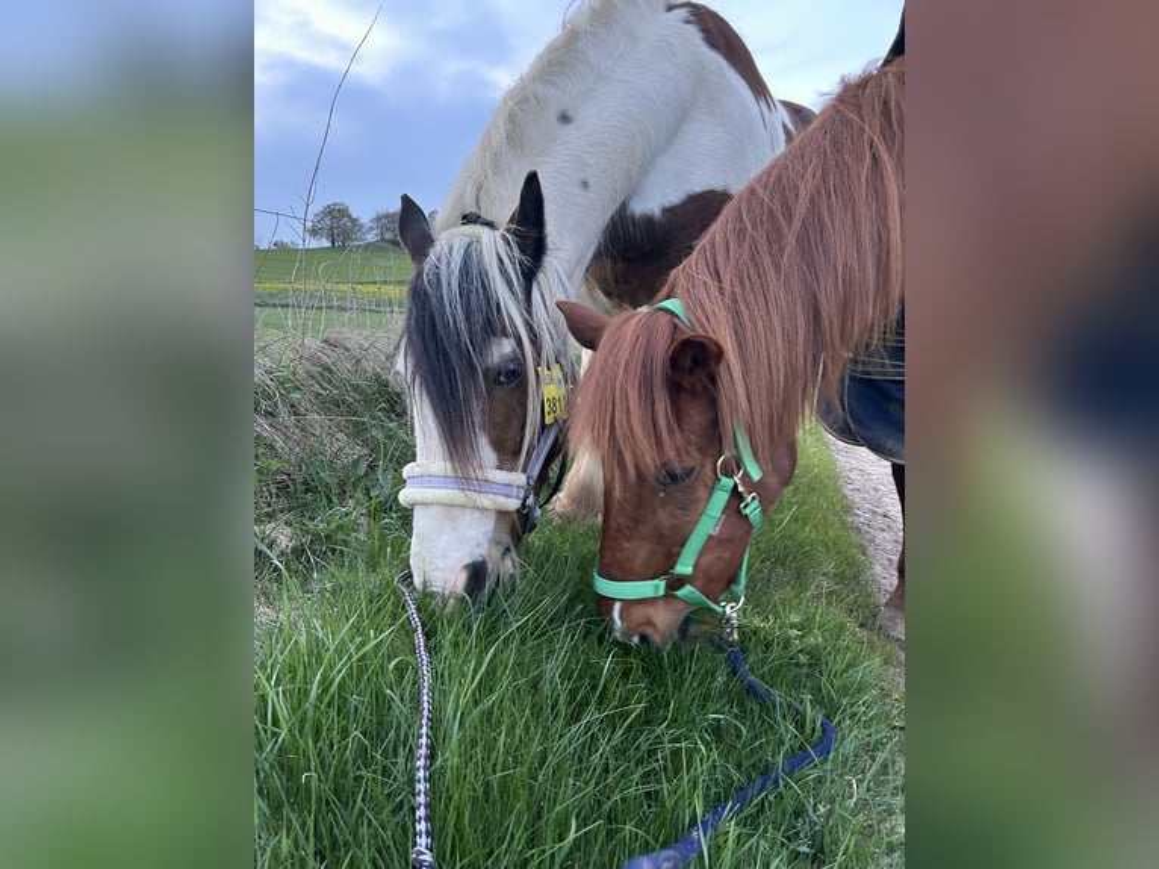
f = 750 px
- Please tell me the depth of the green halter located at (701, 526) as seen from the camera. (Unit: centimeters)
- 106.5 cm
